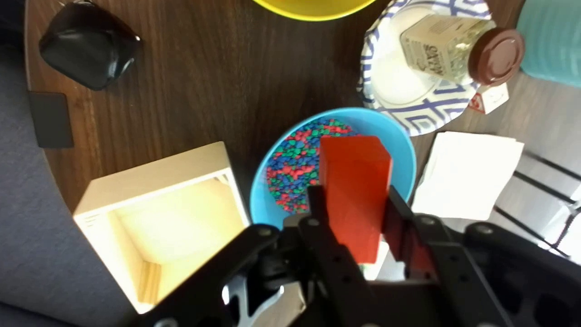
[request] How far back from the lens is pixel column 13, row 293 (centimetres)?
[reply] 102 centimetres
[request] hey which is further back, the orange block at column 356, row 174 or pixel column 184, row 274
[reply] pixel column 184, row 274
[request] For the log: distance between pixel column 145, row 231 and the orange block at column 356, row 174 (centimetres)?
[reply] 29 centimetres
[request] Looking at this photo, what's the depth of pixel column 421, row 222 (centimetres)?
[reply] 13 centimetres
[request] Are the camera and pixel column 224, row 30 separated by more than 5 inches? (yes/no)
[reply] yes
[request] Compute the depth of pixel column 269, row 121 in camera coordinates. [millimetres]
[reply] 347 millimetres
